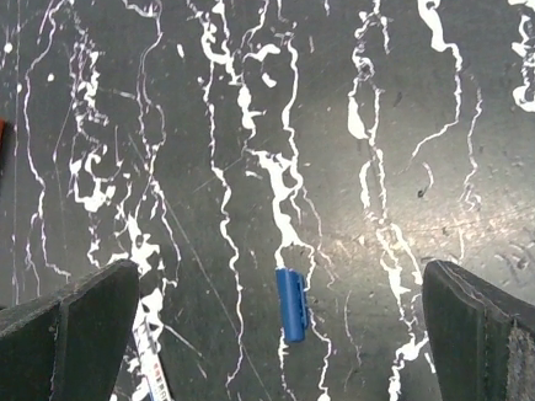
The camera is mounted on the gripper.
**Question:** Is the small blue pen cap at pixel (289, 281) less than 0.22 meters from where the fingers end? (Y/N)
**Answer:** Y

